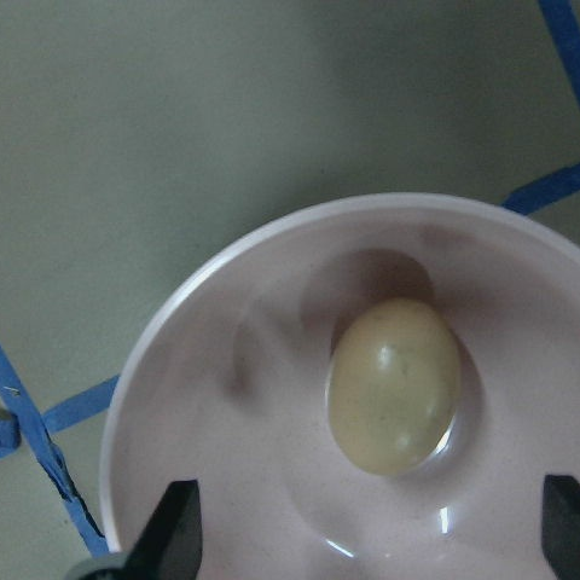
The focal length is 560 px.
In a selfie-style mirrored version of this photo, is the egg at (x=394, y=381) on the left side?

yes

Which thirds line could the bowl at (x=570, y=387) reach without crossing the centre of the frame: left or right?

right

